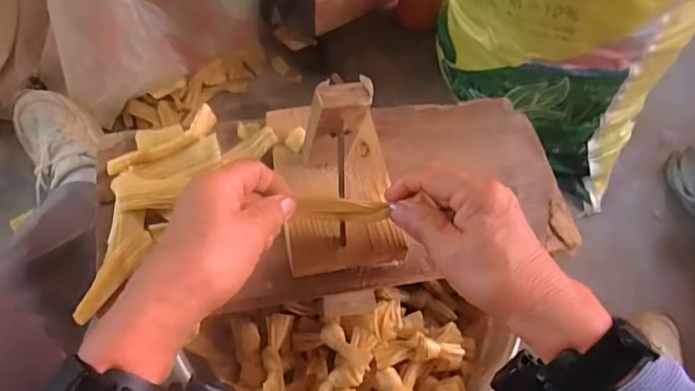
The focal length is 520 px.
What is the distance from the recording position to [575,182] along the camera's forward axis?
33.10 inches

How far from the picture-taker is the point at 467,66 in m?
0.764

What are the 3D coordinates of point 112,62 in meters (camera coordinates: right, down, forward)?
(-0.338, -0.191, 0.737)

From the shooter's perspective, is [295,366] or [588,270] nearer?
[295,366]

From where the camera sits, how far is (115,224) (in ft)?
1.293

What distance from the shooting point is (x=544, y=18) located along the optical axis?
63.1cm

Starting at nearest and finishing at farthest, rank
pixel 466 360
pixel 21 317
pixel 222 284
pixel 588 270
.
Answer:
pixel 222 284
pixel 21 317
pixel 466 360
pixel 588 270

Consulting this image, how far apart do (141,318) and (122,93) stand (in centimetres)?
57.7

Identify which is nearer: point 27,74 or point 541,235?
point 541,235

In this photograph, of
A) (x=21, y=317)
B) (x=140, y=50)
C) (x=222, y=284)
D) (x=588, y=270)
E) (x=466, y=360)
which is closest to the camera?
(x=222, y=284)

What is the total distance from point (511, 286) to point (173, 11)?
27.51 inches

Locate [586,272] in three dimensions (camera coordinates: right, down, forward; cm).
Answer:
(37.1, 11.9, 81.7)

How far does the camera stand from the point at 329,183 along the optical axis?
416 mm

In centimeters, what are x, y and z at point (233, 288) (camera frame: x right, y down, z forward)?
(-6.6, 5.4, 30.1)

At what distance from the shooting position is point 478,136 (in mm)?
485

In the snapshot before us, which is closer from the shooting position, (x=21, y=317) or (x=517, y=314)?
(x=517, y=314)

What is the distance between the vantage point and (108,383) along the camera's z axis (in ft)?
0.843

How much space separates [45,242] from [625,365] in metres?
0.493

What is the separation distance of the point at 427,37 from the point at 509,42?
0.285 meters

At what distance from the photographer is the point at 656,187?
0.867 m

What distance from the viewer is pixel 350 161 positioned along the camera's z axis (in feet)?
1.420

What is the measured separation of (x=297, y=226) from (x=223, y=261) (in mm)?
109

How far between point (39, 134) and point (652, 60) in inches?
32.36
